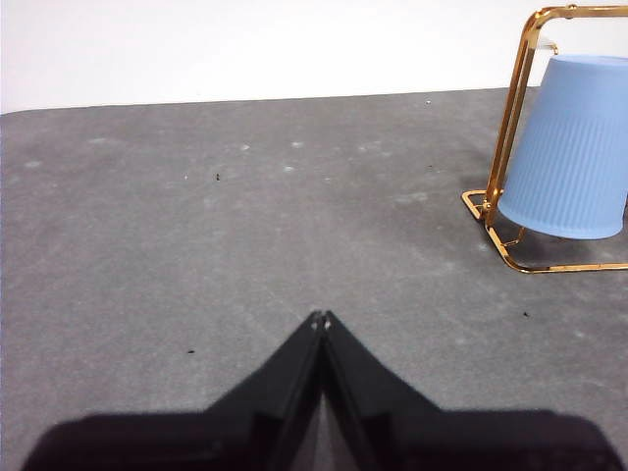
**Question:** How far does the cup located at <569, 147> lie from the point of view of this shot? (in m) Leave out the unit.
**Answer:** 0.281

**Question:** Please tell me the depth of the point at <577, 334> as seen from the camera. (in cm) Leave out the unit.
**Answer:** 28.6

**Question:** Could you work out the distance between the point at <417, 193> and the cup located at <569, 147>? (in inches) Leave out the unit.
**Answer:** 6.8

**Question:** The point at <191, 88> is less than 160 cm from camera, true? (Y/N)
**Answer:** Y.

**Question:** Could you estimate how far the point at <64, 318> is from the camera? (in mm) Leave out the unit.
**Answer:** 298

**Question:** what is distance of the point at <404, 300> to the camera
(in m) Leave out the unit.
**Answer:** 0.312

